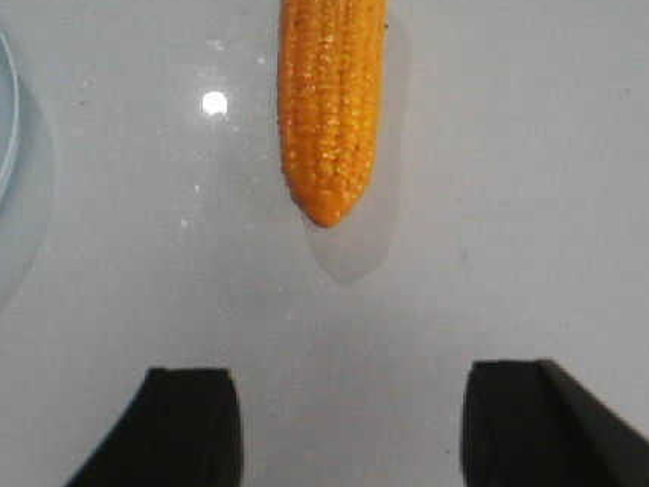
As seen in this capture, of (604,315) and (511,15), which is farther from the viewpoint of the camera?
(511,15)

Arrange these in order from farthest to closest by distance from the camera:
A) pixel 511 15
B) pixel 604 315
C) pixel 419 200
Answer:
pixel 511 15 → pixel 419 200 → pixel 604 315

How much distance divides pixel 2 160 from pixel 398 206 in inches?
6.50

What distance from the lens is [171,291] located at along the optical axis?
304mm

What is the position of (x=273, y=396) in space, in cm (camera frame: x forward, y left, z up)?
(28.8, 1.9, -5.8)

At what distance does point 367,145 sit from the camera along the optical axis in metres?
0.29

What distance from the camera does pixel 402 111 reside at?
1.077 feet

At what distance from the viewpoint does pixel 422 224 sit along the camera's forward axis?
30.9 centimetres

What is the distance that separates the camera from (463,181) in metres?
0.32

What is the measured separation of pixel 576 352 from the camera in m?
0.29

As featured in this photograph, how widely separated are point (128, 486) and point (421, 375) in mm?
212

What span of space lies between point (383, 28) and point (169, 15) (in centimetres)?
10.7

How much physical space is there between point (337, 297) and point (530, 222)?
0.280 feet

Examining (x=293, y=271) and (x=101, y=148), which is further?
(x=101, y=148)

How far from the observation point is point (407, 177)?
317 mm

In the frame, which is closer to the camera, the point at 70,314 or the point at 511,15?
the point at 70,314

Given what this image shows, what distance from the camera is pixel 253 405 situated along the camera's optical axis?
0.29m

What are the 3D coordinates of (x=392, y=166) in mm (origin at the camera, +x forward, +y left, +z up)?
(319, -29, 33)

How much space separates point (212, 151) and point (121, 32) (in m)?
0.08

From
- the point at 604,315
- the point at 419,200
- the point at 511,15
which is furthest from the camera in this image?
the point at 511,15

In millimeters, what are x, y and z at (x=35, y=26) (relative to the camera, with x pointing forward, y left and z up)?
(353, 135, 102)

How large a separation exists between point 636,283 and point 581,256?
0.075 feet

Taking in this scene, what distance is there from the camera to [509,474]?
0.09 metres
